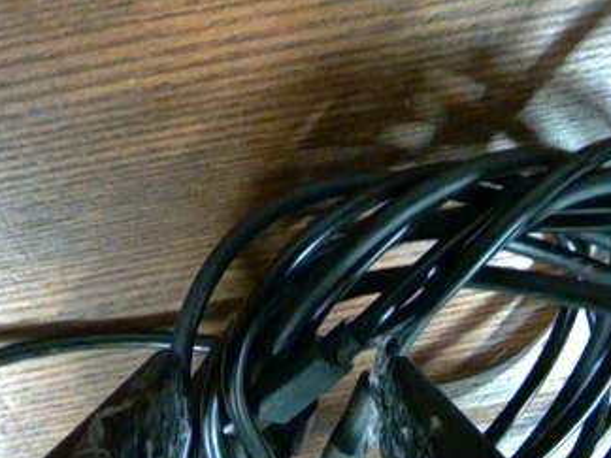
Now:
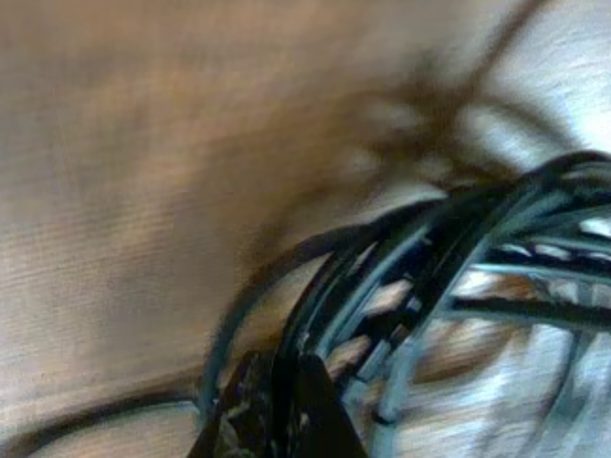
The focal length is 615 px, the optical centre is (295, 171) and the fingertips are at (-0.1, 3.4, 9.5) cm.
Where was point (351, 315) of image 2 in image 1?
[350, 275]
